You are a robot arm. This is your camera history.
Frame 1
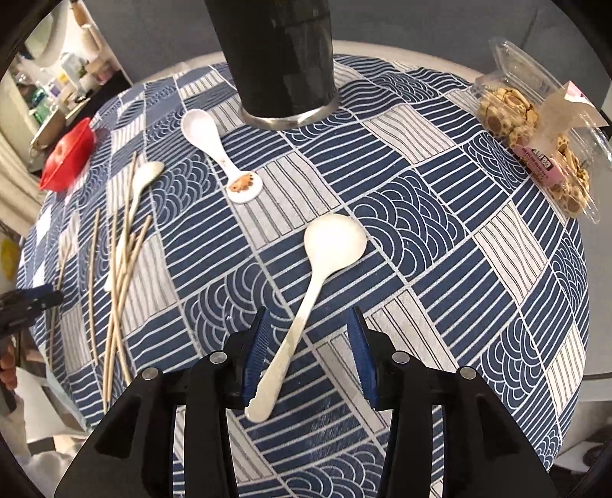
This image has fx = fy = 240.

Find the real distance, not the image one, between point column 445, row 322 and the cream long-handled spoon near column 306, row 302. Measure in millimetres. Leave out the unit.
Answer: 97
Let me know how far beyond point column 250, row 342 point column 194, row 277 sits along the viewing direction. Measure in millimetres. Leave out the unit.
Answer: 81
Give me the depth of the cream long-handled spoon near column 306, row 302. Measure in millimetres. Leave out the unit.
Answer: 148
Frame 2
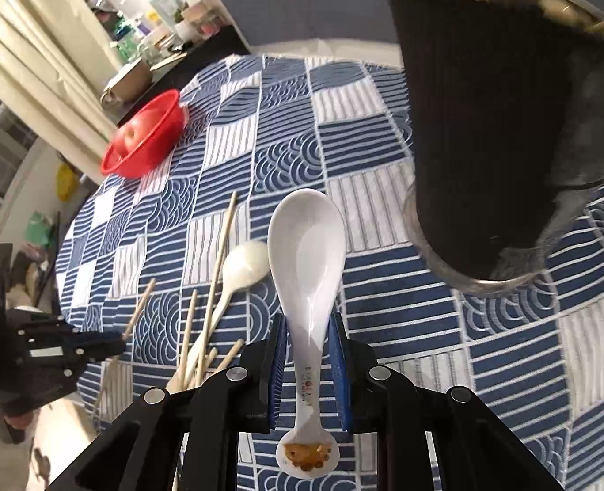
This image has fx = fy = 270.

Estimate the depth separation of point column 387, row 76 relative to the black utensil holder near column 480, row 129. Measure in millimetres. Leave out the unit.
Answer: 206
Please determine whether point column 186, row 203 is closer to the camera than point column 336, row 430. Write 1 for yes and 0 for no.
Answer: 0
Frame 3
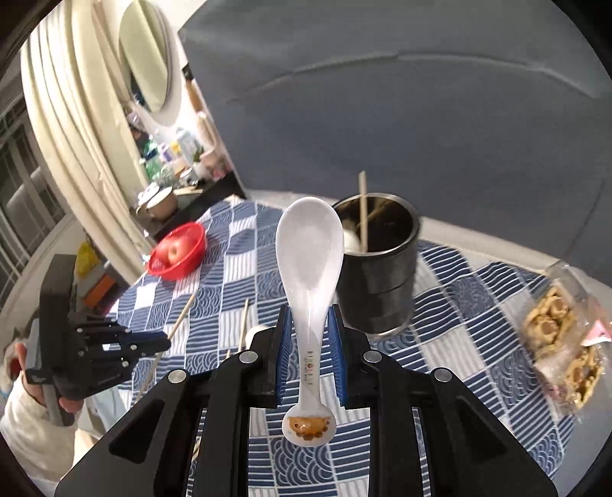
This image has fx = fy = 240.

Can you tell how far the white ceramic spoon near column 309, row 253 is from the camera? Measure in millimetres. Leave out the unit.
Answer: 121
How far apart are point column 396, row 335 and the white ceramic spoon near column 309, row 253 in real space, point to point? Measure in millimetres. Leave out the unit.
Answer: 238
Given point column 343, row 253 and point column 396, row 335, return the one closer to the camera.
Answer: point column 343, row 253
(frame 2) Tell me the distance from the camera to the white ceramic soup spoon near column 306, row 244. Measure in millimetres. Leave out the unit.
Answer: 122
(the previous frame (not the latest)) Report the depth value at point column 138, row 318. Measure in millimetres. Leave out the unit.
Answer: 245
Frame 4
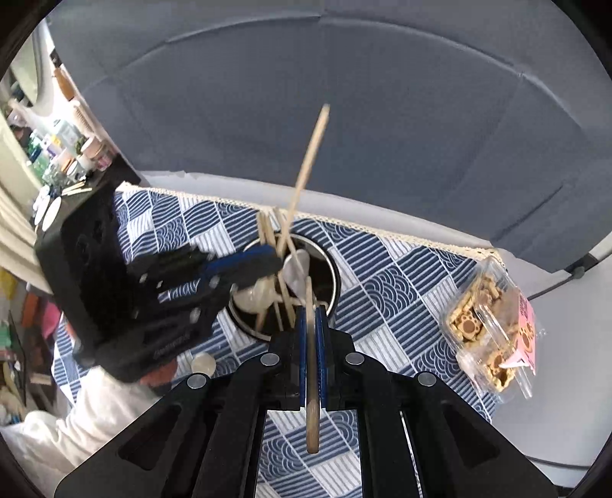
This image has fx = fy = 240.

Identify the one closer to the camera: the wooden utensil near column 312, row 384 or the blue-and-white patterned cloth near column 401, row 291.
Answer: wooden utensil
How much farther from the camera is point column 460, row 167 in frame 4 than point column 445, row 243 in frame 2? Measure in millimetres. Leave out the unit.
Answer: 112
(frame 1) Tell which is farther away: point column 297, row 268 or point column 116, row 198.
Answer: point column 116, row 198
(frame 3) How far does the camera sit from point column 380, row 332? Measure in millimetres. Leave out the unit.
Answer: 291
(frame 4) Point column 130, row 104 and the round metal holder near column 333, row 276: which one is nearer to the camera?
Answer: round metal holder near column 333, row 276
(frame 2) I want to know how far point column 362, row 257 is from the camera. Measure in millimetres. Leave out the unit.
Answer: 187
